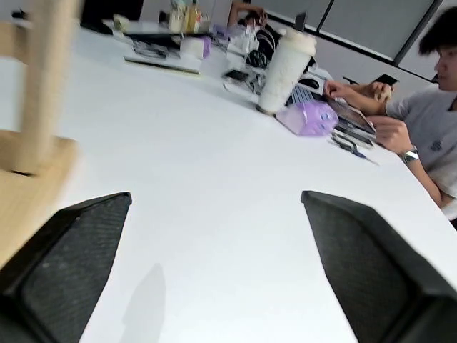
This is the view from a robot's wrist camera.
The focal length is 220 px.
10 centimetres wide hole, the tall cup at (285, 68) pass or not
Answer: yes
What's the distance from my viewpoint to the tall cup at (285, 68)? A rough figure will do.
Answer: about 19 inches
